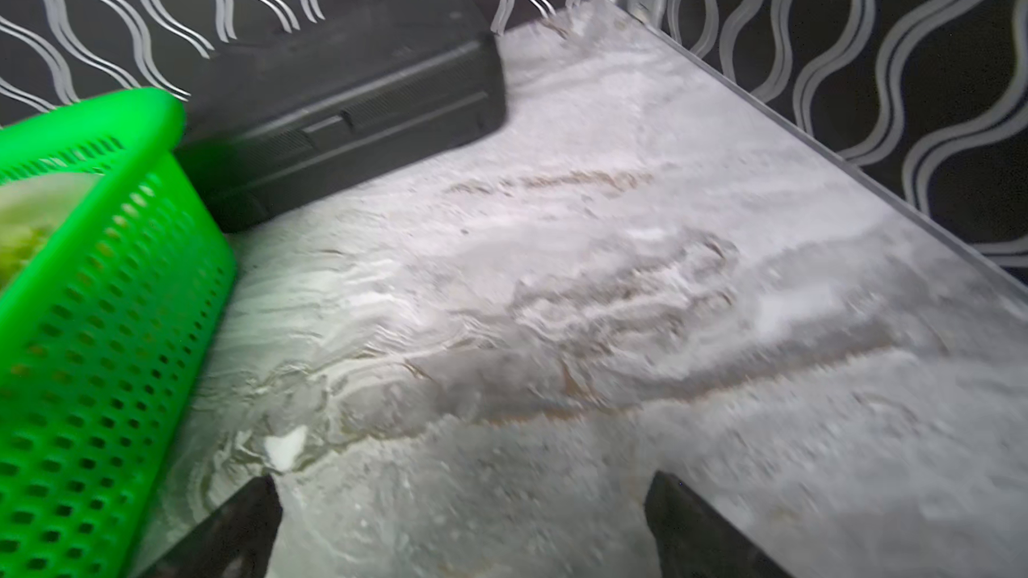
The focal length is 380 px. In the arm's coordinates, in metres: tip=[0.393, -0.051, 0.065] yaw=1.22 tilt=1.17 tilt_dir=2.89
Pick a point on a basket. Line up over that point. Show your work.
Basket: at (55, 361)
Where the gripper would land: (505, 539)
Gap right in the image: about -0.148 m
Gap up in the image: about 0.044 m
Image right, in the arm's axes = (cos(yaw), sin(yaw)) = (cos(1.22), sin(1.22)) = (0.344, 0.939)
Image up, in the arm's axes = (-sin(yaw), cos(yaw)) = (-0.939, 0.344)
Move = gap right * image right + gap up * image up = -0.148 * (0.344, 0.939) + 0.044 * (-0.939, 0.344) = (-0.092, -0.124) m
Target = tip + move = (0.393, -0.051) + (-0.092, -0.124) = (0.301, -0.175) m
Length of the move = sqrt((-0.092)^2 + (-0.124)^2) = 0.154 m
Lined up already (within 0.02 m)? 0.154 >= 0.02, so no
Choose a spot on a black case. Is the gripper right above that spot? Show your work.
Black case: at (351, 103)
Where the gripper would land: (505, 539)
Gap right in the image: about -0.075 m
Gap up in the image: about 0.209 m
Image right, in the arm's axes = (cos(yaw), sin(yaw)) = (cos(1.22), sin(1.22)) = (0.344, 0.939)
Image up, in the arm's axes = (-sin(yaw), cos(yaw)) = (-0.939, 0.344)
Move = gap right * image right + gap up * image up = -0.075 * (0.344, 0.939) + 0.209 * (-0.939, 0.344) = (-0.222, 0.001) m
Target = tip + move = (0.393, -0.051) + (-0.222, 0.001) = (0.171, -0.050) m
Length of the move = sqrt((-0.222)^2 + 0.001^2) = 0.222 m
Lined up (within 0.02 m)? 0.222 >= 0.02, so no
